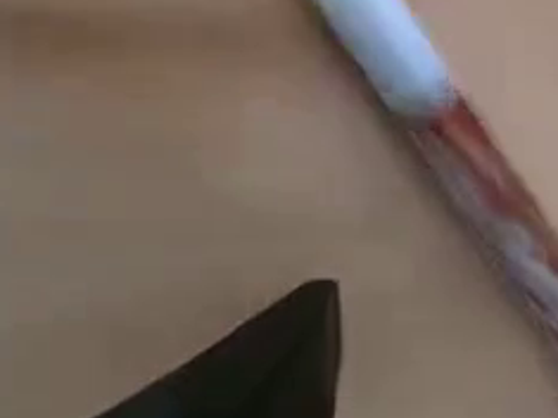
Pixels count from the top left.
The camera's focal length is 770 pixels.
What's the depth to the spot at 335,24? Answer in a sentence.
Judging by eye, the spot at 335,24 is 108mm from the camera.
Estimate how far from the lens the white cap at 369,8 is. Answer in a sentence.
The picture puts the white cap at 369,8 at a depth of 104mm.
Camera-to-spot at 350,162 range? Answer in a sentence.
In camera coordinates, the spot at 350,162 has a depth of 115mm.
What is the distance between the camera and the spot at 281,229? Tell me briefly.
The spot at 281,229 lies at roughly 114mm from the camera.
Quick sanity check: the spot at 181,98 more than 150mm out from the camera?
no
